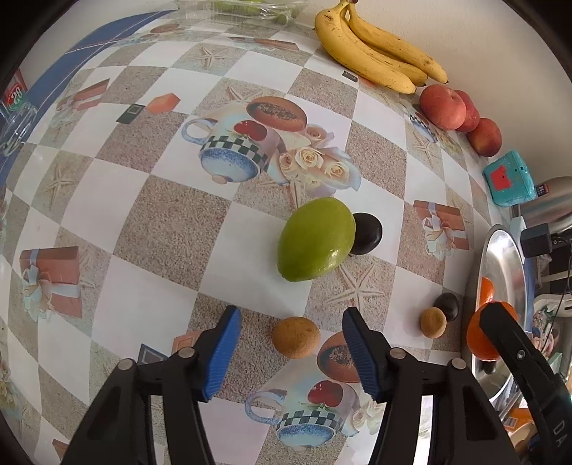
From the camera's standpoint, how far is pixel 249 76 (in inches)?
6.28

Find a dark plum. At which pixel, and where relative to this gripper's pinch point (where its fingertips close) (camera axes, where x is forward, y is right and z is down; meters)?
(366, 233), offset (0.001, 0.049, -0.046)

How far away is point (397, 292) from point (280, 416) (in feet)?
0.413

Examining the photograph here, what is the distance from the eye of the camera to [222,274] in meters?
0.127

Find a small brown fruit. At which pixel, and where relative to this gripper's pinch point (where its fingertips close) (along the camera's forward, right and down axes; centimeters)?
(295,336), offset (-2.2, 0.3, 0.9)

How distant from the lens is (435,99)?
19.4 centimetres

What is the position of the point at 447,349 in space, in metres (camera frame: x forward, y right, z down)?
(0.162, 0.158, 0.097)

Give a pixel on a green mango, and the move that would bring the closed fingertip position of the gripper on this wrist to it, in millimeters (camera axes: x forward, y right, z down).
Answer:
[316,244], offset (-19, 14, -39)

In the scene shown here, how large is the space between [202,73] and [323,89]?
0.402 ft

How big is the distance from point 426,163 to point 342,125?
108 mm

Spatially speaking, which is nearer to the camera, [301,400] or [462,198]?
[301,400]

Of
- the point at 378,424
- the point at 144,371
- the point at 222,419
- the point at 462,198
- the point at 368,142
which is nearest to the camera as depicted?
the point at 144,371

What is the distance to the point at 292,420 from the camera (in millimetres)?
116

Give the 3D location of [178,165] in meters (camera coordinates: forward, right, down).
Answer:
(0.131, -0.078, -0.060)

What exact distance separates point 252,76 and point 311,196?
14.1 cm

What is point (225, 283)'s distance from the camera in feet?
0.414

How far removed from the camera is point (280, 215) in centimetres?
14.3

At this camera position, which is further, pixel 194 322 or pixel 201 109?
pixel 201 109

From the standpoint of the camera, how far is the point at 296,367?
12.6 cm

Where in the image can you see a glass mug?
[14,118]

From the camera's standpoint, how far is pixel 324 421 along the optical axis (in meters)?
0.120
